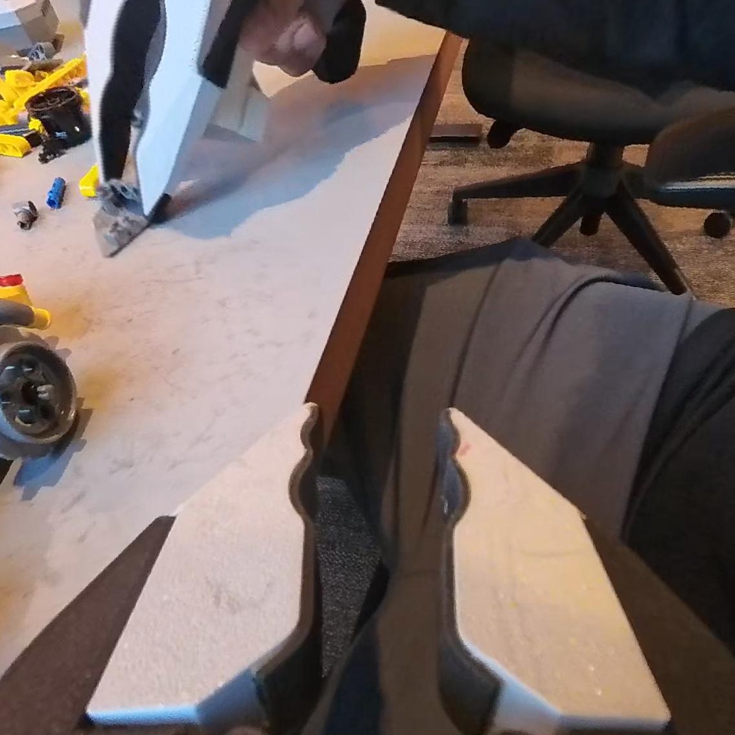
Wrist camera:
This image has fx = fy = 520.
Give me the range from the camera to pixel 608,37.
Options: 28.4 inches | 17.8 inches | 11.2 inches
11.2 inches
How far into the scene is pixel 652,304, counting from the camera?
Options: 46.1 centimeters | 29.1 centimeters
29.1 centimeters
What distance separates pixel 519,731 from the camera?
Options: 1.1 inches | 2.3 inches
2.3 inches
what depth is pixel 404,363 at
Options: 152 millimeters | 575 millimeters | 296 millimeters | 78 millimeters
296 millimeters
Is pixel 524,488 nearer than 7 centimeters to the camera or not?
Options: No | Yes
No
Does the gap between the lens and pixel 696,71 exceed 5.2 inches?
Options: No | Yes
Yes
